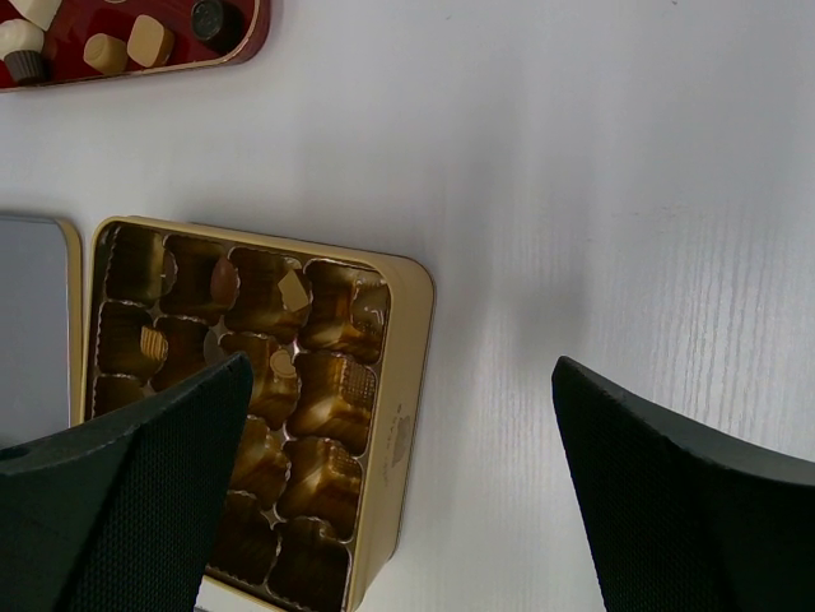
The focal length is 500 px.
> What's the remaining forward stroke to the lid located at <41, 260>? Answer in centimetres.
17.5 centimetres
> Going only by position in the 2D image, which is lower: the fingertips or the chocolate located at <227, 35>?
The fingertips
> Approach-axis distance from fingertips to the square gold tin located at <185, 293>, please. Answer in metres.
0.096 metres
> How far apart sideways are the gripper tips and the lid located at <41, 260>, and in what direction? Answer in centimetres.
Left: 26.9 centimetres
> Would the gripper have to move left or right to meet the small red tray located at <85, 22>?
Left
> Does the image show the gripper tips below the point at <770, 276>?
Yes
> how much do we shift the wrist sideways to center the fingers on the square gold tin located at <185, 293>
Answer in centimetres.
Left: 12.0 centimetres
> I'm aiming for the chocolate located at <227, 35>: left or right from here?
Left
